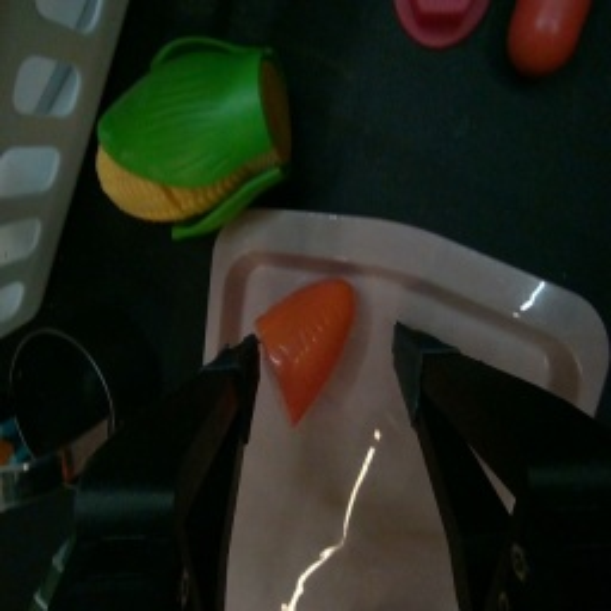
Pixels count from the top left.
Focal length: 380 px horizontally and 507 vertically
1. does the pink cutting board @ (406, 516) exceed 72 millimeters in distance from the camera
Yes.
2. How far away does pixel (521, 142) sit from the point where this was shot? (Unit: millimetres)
133 millimeters.
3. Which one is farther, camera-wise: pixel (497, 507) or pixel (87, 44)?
Pixel (87, 44).
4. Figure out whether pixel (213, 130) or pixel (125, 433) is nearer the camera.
Pixel (125, 433).
